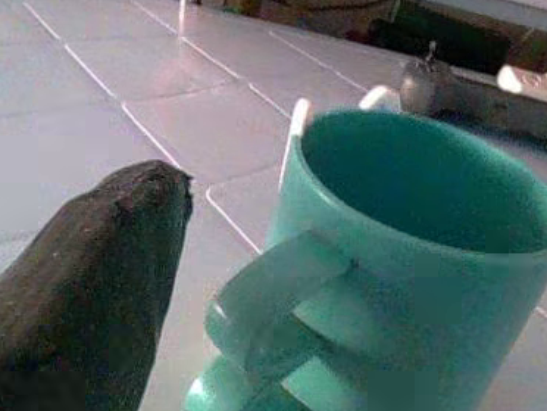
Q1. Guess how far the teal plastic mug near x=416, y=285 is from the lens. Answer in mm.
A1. Relative to the camera, the teal plastic mug near x=416, y=285 sits at a depth of 144 millimeters.

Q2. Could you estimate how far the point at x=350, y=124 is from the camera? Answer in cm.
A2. Along the camera's viewing axis, the point at x=350, y=124 is 19.5 centimeters out.

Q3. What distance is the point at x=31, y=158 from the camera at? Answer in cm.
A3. The range from the camera to the point at x=31, y=158 is 30.5 centimeters.

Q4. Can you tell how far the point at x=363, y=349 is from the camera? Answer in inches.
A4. Relative to the camera, the point at x=363, y=349 sits at a depth of 6.2 inches.

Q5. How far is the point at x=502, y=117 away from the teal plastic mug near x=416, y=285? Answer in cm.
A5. The direct distance between the point at x=502, y=117 and the teal plastic mug near x=416, y=285 works out to 36.0 centimeters.

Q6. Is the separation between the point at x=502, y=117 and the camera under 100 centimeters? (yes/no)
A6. Yes.

